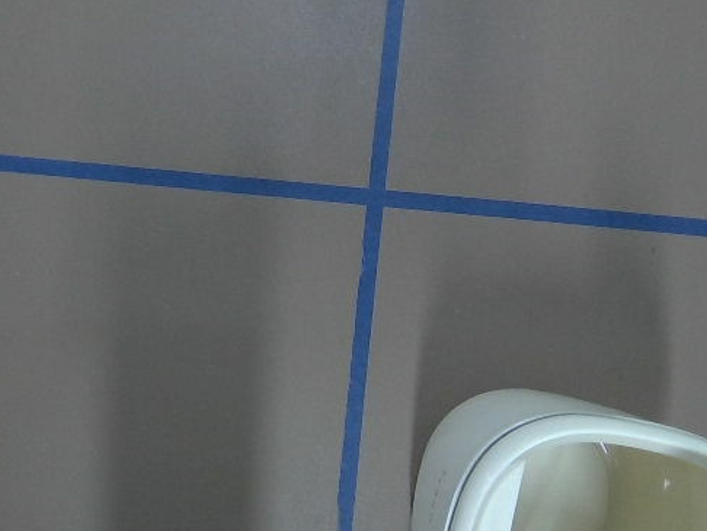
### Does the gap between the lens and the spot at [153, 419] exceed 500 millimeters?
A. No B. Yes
A

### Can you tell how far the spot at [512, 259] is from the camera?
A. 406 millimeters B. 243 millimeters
A

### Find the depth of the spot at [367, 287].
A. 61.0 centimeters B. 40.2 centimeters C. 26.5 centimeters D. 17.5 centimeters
B

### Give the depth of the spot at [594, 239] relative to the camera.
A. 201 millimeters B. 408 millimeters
B

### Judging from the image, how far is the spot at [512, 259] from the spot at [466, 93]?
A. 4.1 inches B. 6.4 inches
A

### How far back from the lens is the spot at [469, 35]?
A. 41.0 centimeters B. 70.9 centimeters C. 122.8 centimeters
A

